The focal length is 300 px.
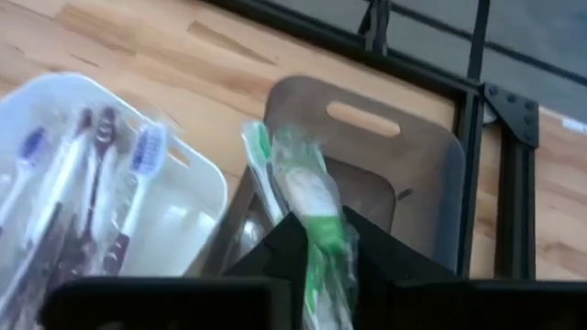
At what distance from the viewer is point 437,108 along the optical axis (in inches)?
12.67

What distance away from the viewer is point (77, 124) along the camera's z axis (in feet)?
0.57

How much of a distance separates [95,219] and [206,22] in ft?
0.80

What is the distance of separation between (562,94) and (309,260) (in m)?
2.21

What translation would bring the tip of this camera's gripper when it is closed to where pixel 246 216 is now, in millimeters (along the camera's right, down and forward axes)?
(-48, 22, 128)

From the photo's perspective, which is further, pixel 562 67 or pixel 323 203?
pixel 562 67

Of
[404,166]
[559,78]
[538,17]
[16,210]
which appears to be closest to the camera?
[16,210]

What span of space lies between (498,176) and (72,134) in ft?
1.17

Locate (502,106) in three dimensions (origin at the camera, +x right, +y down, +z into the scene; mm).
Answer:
(216, -62, 305)

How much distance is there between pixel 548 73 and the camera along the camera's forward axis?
171.4cm

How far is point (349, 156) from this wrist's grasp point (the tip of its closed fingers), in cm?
15.8

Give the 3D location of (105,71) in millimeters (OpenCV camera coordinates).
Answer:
(-177, -89, 279)

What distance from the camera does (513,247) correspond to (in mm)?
249

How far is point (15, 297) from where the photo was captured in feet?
0.47

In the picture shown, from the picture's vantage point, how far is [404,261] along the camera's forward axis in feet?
0.21

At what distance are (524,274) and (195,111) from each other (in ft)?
1.03

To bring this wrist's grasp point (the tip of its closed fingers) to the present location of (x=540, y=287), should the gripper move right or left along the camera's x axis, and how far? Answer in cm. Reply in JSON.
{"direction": "right", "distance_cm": 1.9}

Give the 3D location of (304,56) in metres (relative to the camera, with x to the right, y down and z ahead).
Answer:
(0.012, -0.120, 0.324)

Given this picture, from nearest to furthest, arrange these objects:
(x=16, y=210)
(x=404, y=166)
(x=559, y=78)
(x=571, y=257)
(x=16, y=210), (x=404, y=166), (x=571, y=257), (x=559, y=78)

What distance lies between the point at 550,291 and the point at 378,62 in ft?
1.05

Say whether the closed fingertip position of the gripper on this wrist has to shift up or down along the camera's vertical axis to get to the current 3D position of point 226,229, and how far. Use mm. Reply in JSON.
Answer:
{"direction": "down", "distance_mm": 31}

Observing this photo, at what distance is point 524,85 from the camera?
1.64m

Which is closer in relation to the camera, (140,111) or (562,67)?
(140,111)

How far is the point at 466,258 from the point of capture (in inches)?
9.19

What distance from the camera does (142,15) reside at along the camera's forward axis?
31.5 centimetres

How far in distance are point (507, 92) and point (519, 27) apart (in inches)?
83.30

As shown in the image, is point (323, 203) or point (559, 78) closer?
point (323, 203)
